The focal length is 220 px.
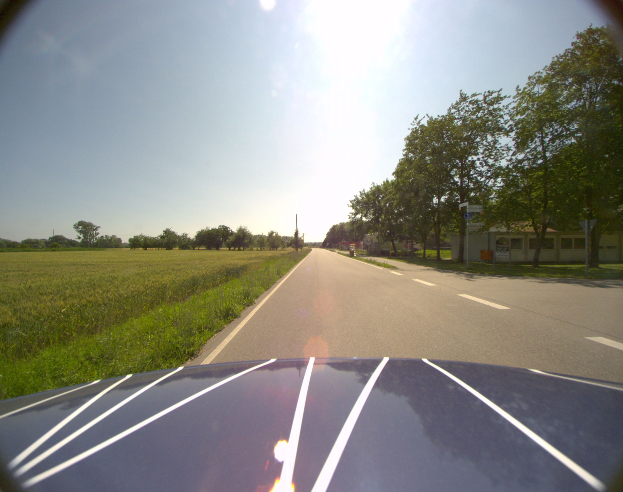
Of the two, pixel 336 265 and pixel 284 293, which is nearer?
pixel 284 293

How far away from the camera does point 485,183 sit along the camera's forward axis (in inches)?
774

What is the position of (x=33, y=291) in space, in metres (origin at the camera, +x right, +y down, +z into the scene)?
(-6.95, 1.07, 5.44)

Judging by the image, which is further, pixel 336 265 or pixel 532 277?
pixel 336 265

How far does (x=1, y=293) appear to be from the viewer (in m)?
5.27

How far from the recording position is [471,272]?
1260 cm

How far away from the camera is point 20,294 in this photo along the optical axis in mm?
4830

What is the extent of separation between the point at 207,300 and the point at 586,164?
18.5m

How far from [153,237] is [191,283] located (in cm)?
8852

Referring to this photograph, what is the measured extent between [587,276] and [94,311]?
18286mm

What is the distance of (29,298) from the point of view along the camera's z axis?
448 cm

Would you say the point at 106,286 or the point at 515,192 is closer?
the point at 106,286

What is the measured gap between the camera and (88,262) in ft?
64.4

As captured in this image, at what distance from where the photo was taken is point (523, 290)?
7489 mm

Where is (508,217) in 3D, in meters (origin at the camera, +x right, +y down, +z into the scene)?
(13.53, -2.17, 15.12)

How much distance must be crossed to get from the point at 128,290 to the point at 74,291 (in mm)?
1021

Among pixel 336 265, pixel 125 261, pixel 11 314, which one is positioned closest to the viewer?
pixel 11 314

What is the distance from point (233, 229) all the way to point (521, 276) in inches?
3096

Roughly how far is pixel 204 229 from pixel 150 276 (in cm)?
7846

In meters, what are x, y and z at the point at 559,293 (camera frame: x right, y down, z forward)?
(7.81, 1.44, 6.92)

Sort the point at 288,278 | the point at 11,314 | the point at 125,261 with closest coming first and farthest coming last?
the point at 11,314, the point at 288,278, the point at 125,261

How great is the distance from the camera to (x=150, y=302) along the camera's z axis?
5.51 metres

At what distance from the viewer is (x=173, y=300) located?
6.26 metres
